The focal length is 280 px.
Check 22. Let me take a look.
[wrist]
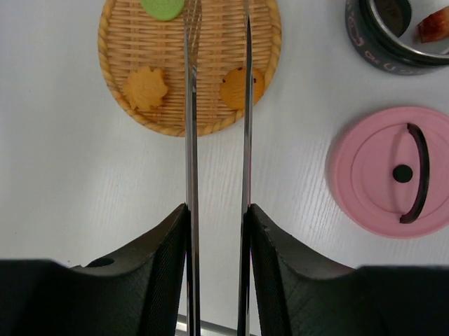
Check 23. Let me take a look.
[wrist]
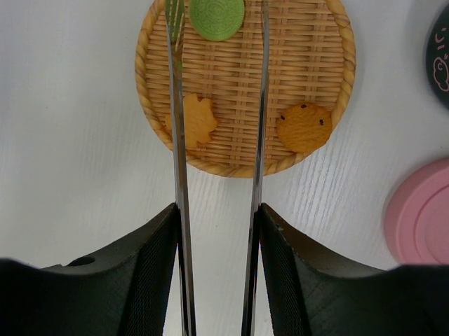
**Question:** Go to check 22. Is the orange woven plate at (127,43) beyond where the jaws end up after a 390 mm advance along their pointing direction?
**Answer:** No.

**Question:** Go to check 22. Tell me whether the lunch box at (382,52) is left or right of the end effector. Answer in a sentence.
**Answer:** Horizontally, the lunch box at (382,52) is offset from the gripper to the right.

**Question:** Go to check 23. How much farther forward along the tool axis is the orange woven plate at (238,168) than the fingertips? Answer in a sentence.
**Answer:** The approach-axis offset between the TCP and the orange woven plate at (238,168) is 73 mm.

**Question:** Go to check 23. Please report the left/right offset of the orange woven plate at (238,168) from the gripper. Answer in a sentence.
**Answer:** The side-to-side move that centers the gripper on the orange woven plate at (238,168) is 16 mm to the right.

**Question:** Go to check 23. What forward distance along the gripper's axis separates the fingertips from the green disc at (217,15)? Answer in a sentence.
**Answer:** Measured along the approach axis, the fingertips are short of the green disc at (217,15) by 154 mm.

